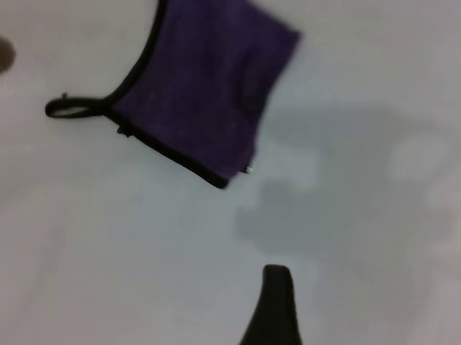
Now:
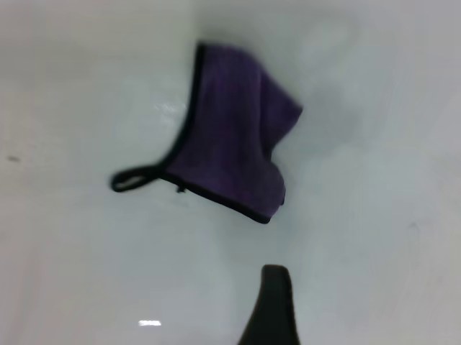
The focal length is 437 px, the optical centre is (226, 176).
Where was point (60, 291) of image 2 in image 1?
[87, 256]
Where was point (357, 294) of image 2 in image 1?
[456, 309]
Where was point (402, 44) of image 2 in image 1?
out of view
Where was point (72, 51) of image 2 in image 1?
out of view
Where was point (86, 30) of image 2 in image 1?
out of view
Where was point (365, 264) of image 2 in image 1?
out of view
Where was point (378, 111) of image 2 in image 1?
out of view
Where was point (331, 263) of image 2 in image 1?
[423, 262]
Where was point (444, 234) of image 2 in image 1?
out of view
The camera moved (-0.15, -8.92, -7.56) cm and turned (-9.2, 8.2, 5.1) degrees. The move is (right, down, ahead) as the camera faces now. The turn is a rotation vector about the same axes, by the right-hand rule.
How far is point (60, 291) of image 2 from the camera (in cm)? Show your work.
Same point in image 1: (87, 256)
Lens distortion: small
With the camera's turn undone = (87, 256) rotated by (9.2, -8.2, -5.1) degrees = (23, 203)
Shift in y = 203 - 291 = -88 px
Pixels from centre = 203 - 176 = 27 px
Depth = (focal length × move down - pixels from centre × move ahead) / shift = (437 × (-8.92) - 27 × (-7.56)) / (-88) = (-3898.04 - (-204.12)) / (-88) = -3693.92 / (-88) = 42.0 cm
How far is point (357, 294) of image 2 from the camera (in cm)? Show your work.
Same point in image 1: (456, 309)
Lens distortion: small
With the camera's turn undone = (456, 309) rotated by (9.2, -8.2, -5.1) degrees = (382, 213)
Shift in y = 213 - 294 = -81 px
Pixels from centre = 213 - 176 = 37 px
Depth = (focal length × move down - pixels from centre × move ahead) / shift = (437 × (-8.92) - 37 × (-7.56)) / (-81) = (-3898.04 - (-279.72)) / (-81) = -3618.32 / (-81) = 44.7 cm
